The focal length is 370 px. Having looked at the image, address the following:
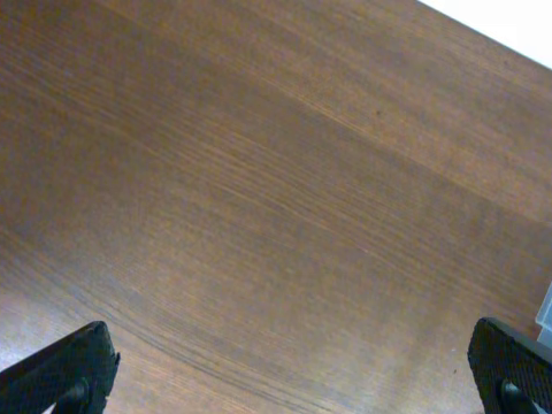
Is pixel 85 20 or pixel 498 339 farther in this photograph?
pixel 85 20

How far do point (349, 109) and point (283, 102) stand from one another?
0.211 feet

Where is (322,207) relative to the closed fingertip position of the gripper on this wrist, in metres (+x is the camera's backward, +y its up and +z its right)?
(-0.264, 0.033, 0.041)

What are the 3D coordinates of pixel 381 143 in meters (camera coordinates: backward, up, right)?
(-0.361, 0.063, 0.103)

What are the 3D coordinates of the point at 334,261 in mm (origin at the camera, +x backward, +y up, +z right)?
(-357, -52, 56)

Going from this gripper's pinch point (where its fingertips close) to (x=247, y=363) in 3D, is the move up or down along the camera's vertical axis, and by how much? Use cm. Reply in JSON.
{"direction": "down", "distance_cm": 11.4}

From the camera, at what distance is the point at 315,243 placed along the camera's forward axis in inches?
14.08

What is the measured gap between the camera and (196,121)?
0.362 metres

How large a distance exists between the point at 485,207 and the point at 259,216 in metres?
0.225

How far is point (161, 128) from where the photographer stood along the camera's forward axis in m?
0.362

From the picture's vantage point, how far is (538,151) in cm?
36.1

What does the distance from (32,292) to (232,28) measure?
0.313 meters

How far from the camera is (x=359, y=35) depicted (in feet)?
1.197

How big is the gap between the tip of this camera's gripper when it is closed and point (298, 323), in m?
0.271

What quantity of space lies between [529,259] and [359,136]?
0.691 ft

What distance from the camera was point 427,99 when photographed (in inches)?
14.27

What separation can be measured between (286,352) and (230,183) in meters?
0.169

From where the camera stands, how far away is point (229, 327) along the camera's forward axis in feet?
1.163

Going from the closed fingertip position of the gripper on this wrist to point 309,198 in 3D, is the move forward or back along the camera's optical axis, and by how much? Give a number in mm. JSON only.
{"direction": "forward", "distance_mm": 264}

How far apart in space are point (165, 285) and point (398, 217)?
232mm

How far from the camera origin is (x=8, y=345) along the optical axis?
353 mm

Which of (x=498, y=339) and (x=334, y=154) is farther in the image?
(x=334, y=154)

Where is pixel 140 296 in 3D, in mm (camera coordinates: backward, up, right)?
(-355, -83, -126)

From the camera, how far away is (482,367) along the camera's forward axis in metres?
0.088

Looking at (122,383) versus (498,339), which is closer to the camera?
(498,339)
